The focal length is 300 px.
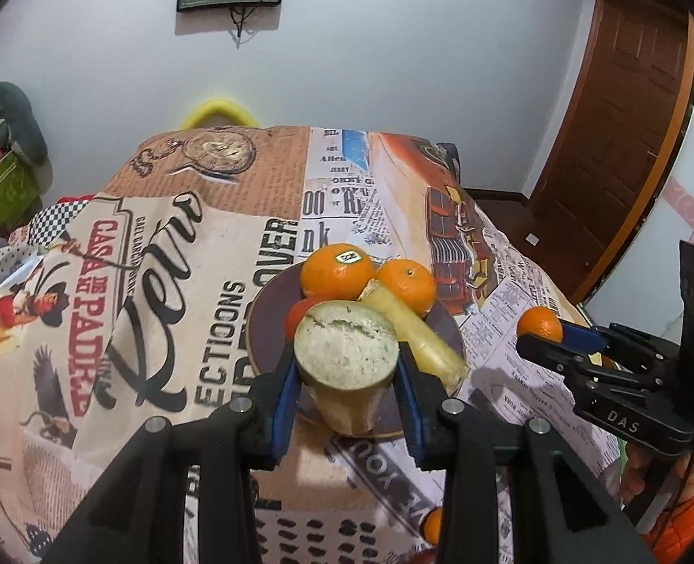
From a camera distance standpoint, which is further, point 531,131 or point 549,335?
point 531,131

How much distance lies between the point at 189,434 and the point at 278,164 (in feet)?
1.490

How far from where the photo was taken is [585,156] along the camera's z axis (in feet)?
4.361

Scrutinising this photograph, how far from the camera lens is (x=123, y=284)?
24.6 cm

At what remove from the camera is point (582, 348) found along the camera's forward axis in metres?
0.163

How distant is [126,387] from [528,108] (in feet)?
7.122

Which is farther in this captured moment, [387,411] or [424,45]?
[424,45]

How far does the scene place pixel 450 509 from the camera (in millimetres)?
45

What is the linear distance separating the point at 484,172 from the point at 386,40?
110.2 cm

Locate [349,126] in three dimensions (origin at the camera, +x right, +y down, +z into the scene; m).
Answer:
(0.010, -0.725, 1.238)

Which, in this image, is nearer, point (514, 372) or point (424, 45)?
point (514, 372)

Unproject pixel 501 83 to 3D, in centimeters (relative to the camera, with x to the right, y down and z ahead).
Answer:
(88.5, -113.1, 122.4)

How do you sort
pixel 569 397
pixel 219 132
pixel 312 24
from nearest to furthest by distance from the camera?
pixel 569 397, pixel 219 132, pixel 312 24

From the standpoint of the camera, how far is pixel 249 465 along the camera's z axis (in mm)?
64

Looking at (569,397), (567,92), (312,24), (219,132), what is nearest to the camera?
(569,397)

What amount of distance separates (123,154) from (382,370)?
1.422m

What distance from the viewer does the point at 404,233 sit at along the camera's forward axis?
1.238ft

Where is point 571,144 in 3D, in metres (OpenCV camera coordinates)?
(1.535, -0.930, 1.412)

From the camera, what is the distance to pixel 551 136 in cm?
153.8

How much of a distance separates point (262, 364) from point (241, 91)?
1185 millimetres

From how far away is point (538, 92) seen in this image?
130.2 cm

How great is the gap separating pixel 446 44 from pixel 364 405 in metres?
1.564

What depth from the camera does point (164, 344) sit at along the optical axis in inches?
8.65
